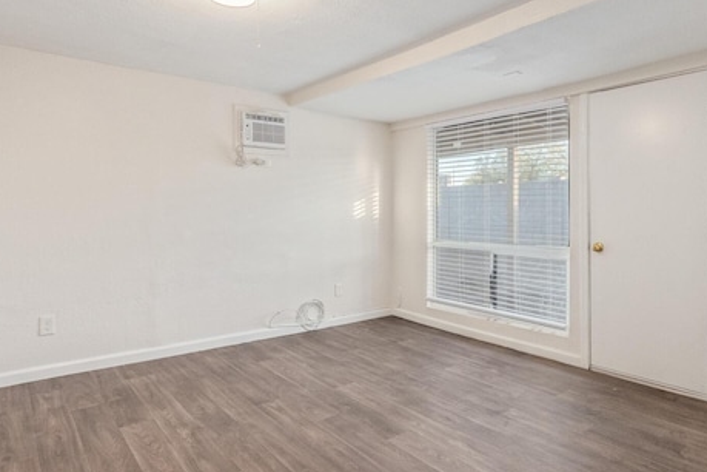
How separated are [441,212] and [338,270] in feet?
4.19

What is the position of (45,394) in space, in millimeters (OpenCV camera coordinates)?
(-1982, 1018, 3025)

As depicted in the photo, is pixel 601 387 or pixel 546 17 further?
pixel 601 387

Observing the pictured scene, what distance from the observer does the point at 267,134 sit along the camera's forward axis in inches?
162

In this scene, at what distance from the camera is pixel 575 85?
325 centimetres

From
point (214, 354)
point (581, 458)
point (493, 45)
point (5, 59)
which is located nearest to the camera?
point (581, 458)

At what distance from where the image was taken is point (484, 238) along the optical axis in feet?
13.6

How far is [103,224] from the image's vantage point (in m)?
3.47

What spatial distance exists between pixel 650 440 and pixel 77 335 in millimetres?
3790

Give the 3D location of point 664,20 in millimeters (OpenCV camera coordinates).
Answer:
(1625, -1119, 2112)

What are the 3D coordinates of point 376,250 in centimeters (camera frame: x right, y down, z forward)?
(29, 16, 503)

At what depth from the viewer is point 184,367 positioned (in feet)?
11.5

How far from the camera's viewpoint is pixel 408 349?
3870 mm

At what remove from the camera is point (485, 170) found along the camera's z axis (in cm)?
408

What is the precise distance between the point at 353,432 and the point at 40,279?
248 cm

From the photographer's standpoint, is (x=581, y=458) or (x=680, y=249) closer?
(x=581, y=458)

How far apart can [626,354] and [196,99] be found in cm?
397

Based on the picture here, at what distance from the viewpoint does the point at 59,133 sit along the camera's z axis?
328 cm

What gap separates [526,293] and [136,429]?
3064 mm

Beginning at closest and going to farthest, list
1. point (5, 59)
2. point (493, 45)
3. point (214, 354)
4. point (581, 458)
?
point (581, 458) → point (493, 45) → point (5, 59) → point (214, 354)

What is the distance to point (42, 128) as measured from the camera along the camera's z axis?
3222 mm

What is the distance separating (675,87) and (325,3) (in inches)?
92.2

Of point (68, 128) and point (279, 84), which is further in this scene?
point (279, 84)
